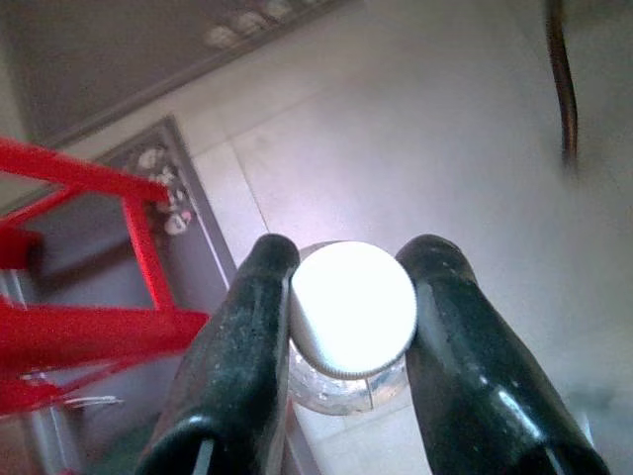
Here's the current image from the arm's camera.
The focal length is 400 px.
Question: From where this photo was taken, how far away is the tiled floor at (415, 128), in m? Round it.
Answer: around 0.76 metres

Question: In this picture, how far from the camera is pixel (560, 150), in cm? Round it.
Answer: around 70 centimetres

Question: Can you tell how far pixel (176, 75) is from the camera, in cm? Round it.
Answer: around 83 centimetres

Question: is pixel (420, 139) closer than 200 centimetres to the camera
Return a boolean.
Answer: true

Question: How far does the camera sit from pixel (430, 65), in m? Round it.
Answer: around 0.79 metres

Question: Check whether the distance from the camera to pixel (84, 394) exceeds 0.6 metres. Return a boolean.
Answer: true

